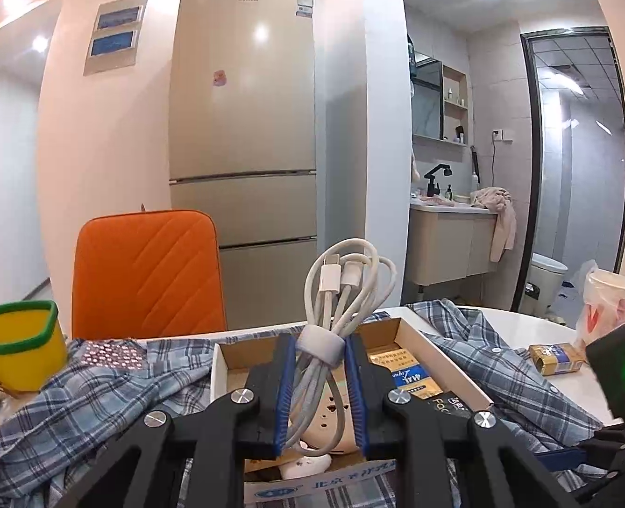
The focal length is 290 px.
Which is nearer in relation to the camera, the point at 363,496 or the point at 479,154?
the point at 363,496

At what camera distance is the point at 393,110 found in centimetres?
113.1

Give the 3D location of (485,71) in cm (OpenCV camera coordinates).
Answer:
(129.6, -140.6, 155.9)

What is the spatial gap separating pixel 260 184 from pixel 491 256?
4.824 feet

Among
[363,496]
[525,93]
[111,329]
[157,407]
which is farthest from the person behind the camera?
[525,93]

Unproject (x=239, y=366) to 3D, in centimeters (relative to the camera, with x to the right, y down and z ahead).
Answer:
(-8.8, 13.4, 31.8)

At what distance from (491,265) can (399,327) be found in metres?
1.635

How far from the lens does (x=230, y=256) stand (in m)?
0.990

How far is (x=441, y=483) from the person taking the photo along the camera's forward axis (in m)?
0.040

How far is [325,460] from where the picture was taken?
7.23 inches

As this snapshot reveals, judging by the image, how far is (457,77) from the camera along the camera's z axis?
1.637 meters

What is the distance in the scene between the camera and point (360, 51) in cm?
105.3

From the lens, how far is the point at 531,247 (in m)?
1.532

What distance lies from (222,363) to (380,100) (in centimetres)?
120.0

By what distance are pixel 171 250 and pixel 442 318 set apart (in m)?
0.471

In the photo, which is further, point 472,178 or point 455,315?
point 472,178

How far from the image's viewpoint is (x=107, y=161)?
44.88 inches

